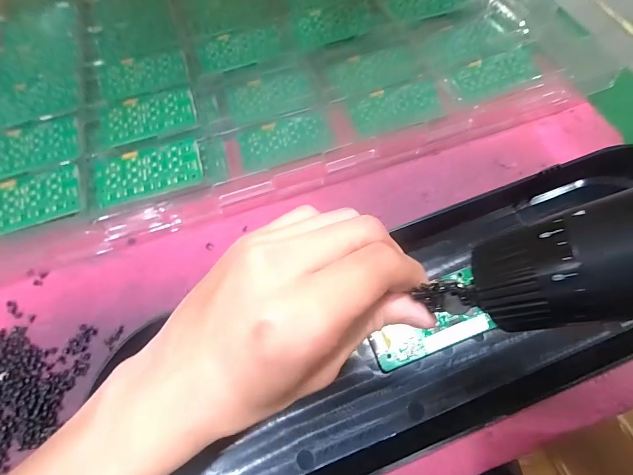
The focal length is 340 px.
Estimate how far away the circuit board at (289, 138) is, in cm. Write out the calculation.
Opposite edges: (240, 154), (328, 128)
Physical size ≈ 9.1 cm
Apparent size = sqrt((328 - 240)^2 + (154 - 128)^2) = 92 px
Depth = focal length * physical size / apparent size = 340 * 9.1 / 92 = 33.6 cm
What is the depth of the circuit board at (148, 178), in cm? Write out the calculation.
Opposite edges: (94, 185), (200, 159)
Physical size ≈ 9.9 cm
Apparent size = sqrt((200 - 94)^2 + (185 - 159)^2) = 109 px
Depth = focal length * physical size / apparent size = 340 * 9.9 / 109 = 30.9 cm
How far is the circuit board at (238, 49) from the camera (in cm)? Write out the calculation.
Opposite edges: (198, 58), (280, 38)
Physical size ≈ 9.6 cm
Apparent size = sqrt((280 - 198)^2 + (58 - 38)^2) = 84 px
Depth = focal length * physical size / apparent size = 340 * 9.6 / 84 = 38.9 cm
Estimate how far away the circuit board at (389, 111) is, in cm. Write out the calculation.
Opposite edges: (351, 120), (438, 94)
Physical size ≈ 9.3 cm
Apparent size = sqrt((438 - 351)^2 + (120 - 94)^2) = 91 px
Depth = focal length * physical size / apparent size = 340 * 9.3 / 91 = 34.7 cm
